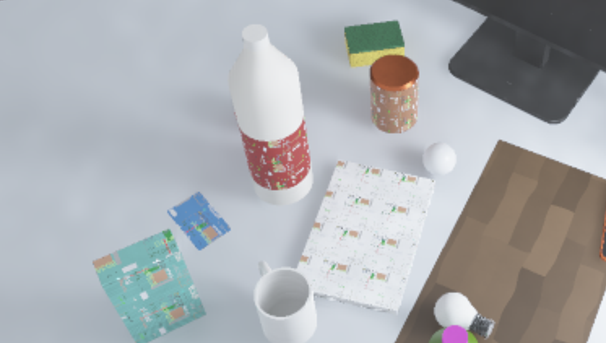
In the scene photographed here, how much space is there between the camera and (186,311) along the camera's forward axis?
3.688ft

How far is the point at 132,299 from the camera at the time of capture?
1050mm

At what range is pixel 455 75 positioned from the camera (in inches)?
53.16

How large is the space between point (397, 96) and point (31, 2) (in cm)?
70.4

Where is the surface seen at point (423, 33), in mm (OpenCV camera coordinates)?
(206, -239, 1421)

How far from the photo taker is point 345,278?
1.148 meters

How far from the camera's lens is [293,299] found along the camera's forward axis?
114.8 cm

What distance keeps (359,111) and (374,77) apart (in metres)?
0.116

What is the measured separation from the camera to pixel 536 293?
43.98 inches

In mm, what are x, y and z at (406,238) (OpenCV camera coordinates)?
(146, 94, 1175)

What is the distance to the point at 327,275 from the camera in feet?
3.786

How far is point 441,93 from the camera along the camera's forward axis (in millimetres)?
1339

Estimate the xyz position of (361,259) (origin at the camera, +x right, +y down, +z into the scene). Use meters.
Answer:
(0.082, 0.121, 1.163)

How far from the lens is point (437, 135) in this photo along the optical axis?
50.78 inches

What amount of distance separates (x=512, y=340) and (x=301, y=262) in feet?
1.005
